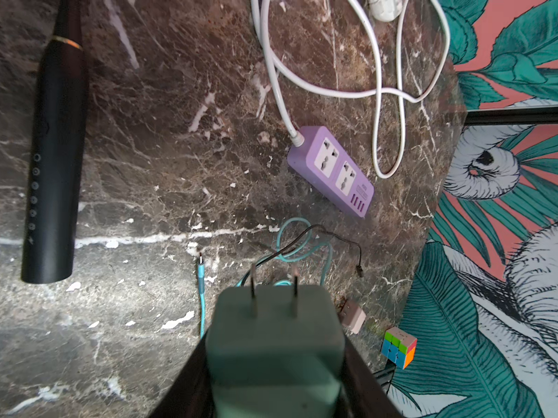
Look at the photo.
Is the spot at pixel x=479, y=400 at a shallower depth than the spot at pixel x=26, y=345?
no

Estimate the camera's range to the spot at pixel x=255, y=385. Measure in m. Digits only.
0.070

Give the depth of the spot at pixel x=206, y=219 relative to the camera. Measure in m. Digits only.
0.227

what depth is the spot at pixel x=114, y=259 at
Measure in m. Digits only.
0.184

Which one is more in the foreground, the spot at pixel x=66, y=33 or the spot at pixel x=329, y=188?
spot at pixel x=66, y=33

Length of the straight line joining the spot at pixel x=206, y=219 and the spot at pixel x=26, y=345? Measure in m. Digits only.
0.146

